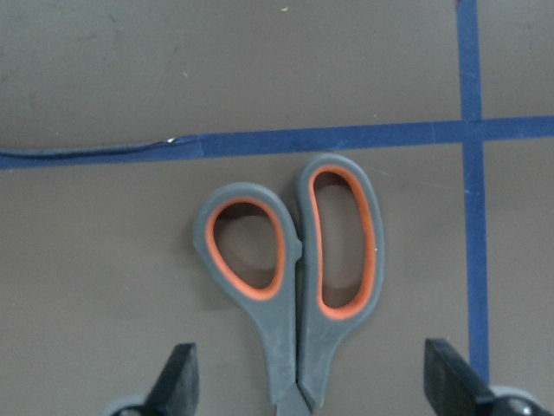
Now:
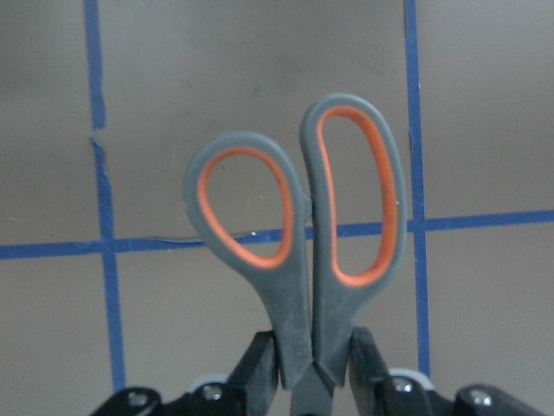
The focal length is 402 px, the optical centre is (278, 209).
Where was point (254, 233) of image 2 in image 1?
[172, 141]
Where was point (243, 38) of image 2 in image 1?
out of view
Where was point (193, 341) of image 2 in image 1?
[64, 340]
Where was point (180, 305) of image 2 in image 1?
[36, 275]
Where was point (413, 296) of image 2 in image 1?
[462, 257]
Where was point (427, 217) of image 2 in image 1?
[486, 115]
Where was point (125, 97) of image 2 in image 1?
out of view
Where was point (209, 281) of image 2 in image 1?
[91, 229]
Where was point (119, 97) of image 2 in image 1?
out of view
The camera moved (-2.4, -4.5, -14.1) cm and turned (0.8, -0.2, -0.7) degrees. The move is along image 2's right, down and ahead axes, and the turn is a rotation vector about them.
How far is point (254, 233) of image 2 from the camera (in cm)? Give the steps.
In image 1: (172, 141)
Lens distortion: small
Corrected for the turn = (172, 141) rotated by (-0.8, 0.2, 0.7) degrees = (175, 146)
Shift in y = 146 - 233 = -87 px
Pixels from centre = 146 - 209 = -63 px
Depth = (focal length × move down - pixels from centre × move ahead) / shift = (402 × (-4.5) - (-63) × (-14.1)) / (-87) = (-1809 - 888.3) / (-87) = -2697.3 / (-87) = 31.0 cm
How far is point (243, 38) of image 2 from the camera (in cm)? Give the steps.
In image 1: out of view, so can't triangulate
Depth by eye ≈ 30.1 cm
